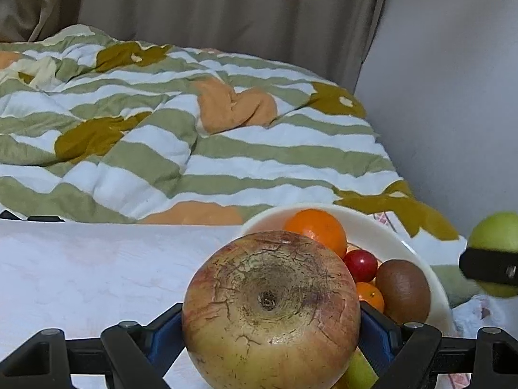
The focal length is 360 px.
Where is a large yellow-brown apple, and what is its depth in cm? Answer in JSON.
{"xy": [271, 309], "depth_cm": 11.6}
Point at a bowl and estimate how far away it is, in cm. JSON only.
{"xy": [366, 232], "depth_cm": 33.9}
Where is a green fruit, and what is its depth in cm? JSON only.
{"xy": [504, 230], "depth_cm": 16.8}
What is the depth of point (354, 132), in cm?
87.6
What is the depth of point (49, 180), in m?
0.55
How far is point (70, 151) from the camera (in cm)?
59.5
